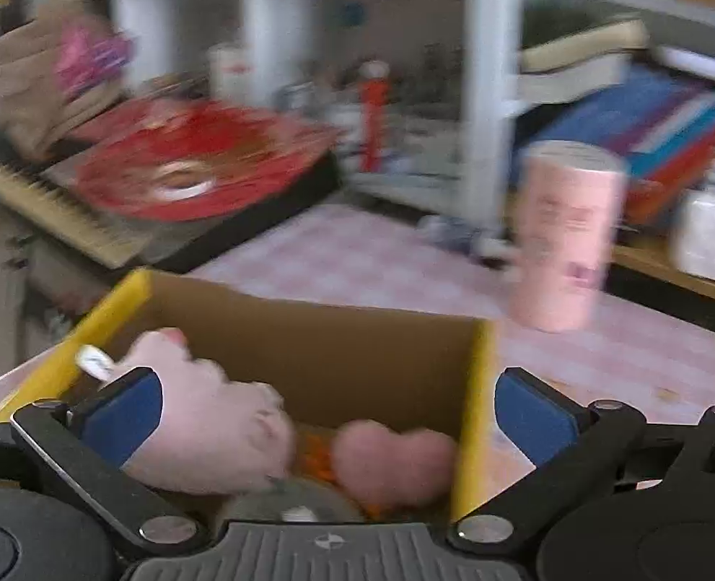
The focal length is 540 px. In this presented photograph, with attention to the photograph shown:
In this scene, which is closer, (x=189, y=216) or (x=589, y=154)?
(x=589, y=154)

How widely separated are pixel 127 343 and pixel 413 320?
18.7 cm

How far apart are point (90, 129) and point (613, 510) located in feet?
3.154

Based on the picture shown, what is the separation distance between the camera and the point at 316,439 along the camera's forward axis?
368 millimetres

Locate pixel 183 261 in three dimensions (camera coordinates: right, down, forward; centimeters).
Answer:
(-18.4, -2.9, 55.0)

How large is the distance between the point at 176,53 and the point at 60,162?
48.9 cm

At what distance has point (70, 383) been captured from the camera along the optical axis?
0.279 m

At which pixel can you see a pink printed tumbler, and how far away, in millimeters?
(562, 235), 432 millimeters

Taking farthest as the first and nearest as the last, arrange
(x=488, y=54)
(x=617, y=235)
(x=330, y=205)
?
(x=330, y=205) > (x=617, y=235) > (x=488, y=54)

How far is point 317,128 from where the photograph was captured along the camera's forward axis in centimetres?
71.9

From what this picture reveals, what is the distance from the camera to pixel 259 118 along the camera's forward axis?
757mm

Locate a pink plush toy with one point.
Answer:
[208,430]

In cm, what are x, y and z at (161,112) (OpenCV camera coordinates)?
(-31.9, -28.7, 80.4)

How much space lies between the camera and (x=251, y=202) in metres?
0.598

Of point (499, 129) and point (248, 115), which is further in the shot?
point (248, 115)

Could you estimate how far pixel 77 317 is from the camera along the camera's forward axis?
1075mm

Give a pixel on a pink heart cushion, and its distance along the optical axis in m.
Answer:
(392, 459), 0.304 m

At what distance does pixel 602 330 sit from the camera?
485 mm

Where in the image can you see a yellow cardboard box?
[472,401]

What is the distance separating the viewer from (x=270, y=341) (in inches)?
13.65

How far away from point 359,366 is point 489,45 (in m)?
0.362
